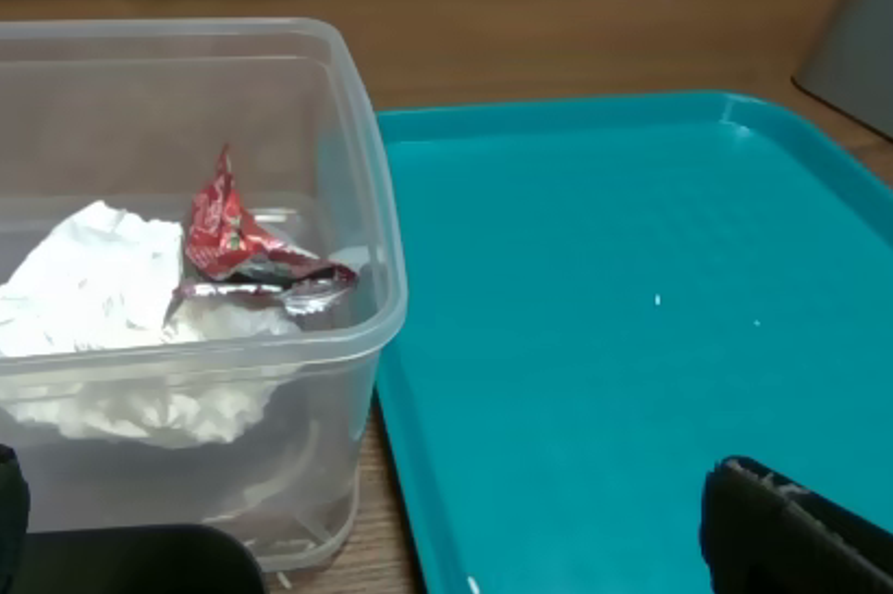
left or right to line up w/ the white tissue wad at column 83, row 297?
left

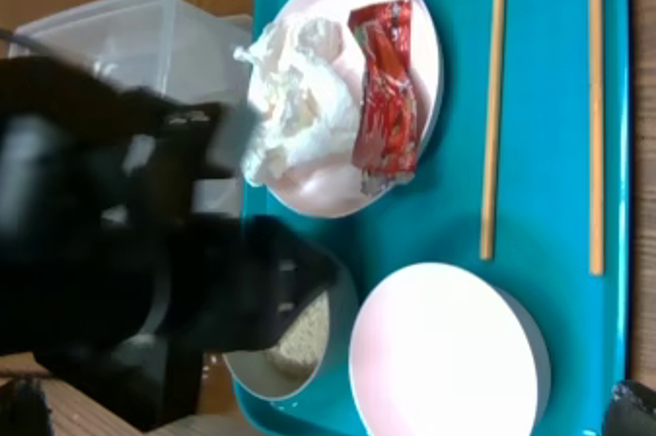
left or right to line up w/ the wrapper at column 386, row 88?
right

